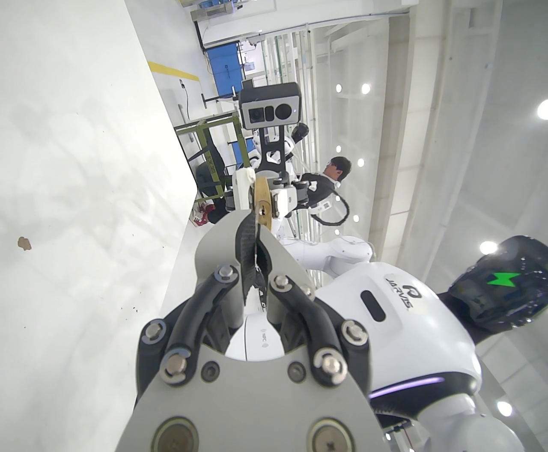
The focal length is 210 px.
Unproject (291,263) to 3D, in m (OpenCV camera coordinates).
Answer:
(0.016, 0.018, 0.102)

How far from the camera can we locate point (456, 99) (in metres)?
2.644

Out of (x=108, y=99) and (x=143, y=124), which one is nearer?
(x=108, y=99)

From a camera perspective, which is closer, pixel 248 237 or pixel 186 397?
pixel 186 397

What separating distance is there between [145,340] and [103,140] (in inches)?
14.94

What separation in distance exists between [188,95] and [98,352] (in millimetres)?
3748

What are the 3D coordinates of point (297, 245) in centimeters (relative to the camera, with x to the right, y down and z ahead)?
(11.5, 5.0, 60.9)

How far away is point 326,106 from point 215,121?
4.606 meters

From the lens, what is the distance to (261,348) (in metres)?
0.400

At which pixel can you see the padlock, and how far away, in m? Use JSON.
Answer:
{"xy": [261, 204], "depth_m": 0.161}

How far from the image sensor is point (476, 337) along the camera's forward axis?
15.59 inches

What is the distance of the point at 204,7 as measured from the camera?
4019 mm

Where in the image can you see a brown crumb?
(23, 242)

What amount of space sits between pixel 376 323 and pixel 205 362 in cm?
39.8

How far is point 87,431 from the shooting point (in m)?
0.188

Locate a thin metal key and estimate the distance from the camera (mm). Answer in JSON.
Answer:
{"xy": [256, 223], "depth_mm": 126}

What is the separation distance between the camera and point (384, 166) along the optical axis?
4100mm

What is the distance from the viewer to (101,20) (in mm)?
346

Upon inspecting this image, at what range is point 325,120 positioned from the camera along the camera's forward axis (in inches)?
207.66

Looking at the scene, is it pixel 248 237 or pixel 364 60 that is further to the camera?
pixel 364 60
